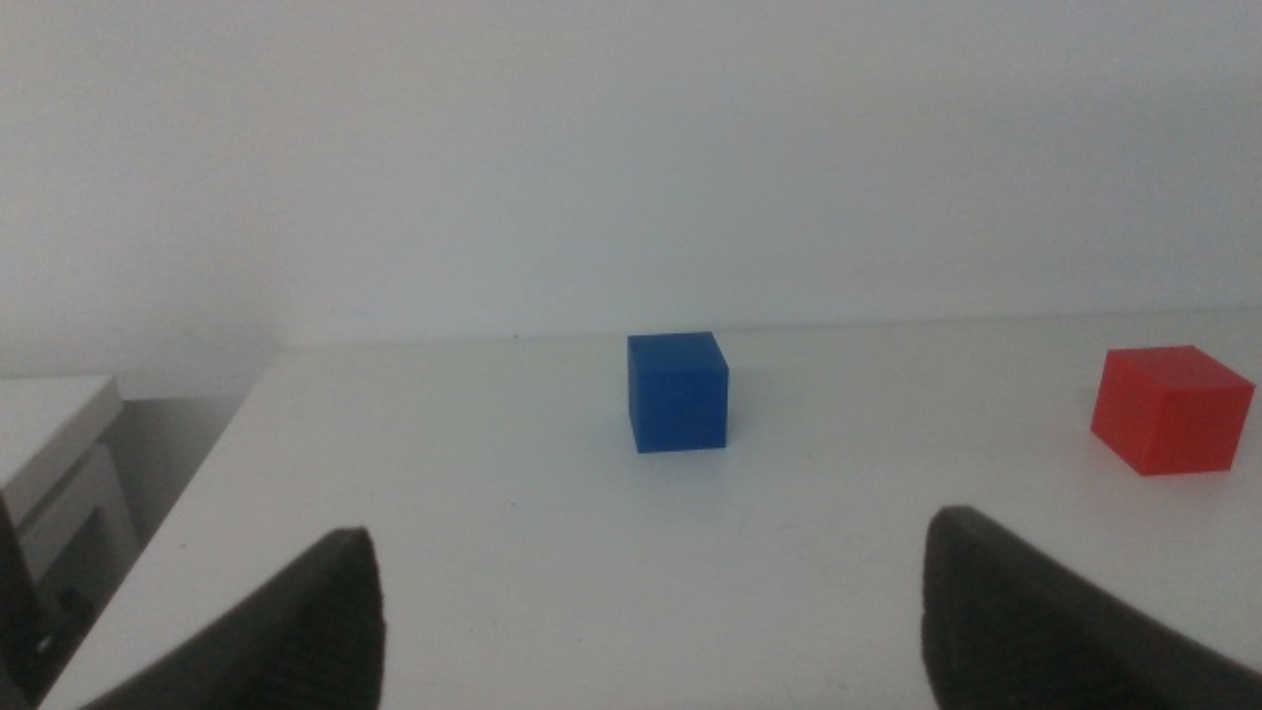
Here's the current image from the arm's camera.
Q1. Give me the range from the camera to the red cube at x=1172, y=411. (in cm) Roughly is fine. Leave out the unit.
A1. 45

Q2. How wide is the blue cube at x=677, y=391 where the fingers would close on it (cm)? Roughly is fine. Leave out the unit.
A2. 5

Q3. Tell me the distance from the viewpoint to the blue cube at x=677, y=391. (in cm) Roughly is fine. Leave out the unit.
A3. 49

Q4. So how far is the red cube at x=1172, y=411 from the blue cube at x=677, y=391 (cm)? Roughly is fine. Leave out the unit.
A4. 25

